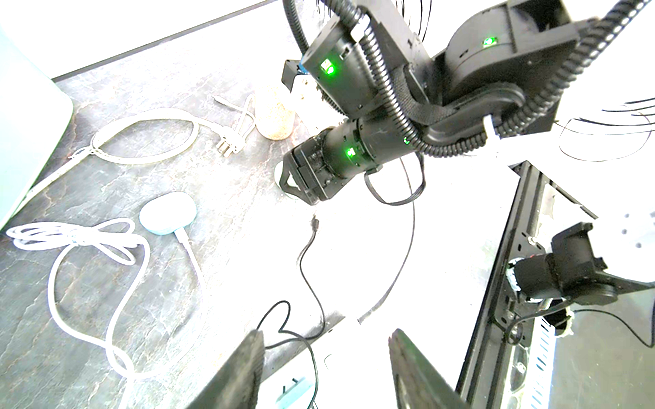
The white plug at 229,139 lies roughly 33 cm from the fingertips.
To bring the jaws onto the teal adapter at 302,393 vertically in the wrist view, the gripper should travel 18 cm down.
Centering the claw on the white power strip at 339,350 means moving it 2 cm right and 17 cm down.
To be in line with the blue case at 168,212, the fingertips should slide 20 cm left.
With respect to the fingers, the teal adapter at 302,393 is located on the left.
